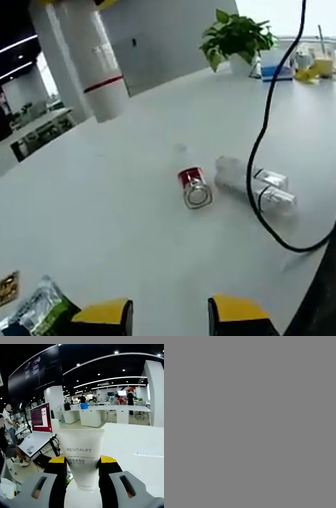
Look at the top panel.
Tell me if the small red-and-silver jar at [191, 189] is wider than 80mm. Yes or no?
no
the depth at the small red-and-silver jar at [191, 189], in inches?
about 12.4in
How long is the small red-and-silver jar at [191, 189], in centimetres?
about 6.1cm
